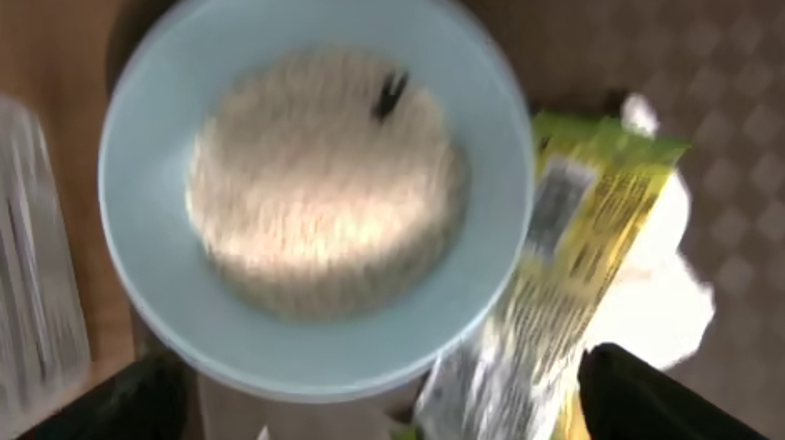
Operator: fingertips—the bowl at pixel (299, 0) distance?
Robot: About 0.116 m.
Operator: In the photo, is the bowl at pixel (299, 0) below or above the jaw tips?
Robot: Above.
